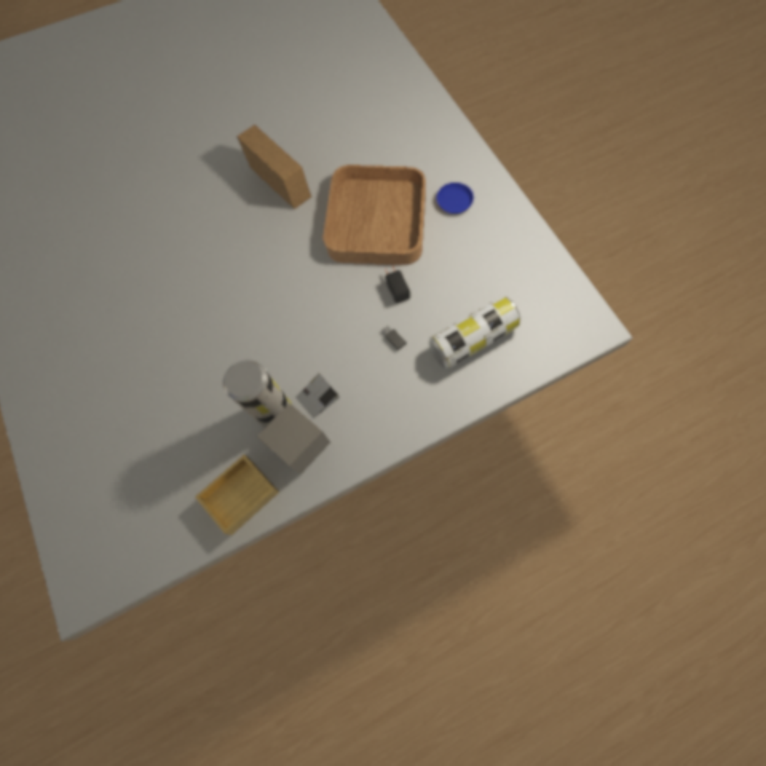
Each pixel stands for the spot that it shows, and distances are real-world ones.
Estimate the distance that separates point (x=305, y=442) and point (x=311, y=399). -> around 10 cm
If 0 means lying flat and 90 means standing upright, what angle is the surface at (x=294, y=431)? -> around 0°
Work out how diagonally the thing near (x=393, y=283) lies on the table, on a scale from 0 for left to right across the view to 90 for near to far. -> around 69°
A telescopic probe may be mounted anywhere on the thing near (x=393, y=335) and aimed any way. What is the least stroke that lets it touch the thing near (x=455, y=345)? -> around 4 cm
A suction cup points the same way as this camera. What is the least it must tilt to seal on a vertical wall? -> around 68°
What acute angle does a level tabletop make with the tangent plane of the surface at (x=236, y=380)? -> around 0°
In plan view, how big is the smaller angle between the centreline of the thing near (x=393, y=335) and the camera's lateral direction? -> around 50°
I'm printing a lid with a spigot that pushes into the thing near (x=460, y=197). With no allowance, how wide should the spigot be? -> around 6 cm
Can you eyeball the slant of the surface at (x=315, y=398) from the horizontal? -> around 20°
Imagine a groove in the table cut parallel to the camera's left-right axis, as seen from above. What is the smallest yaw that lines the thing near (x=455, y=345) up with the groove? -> around 30°
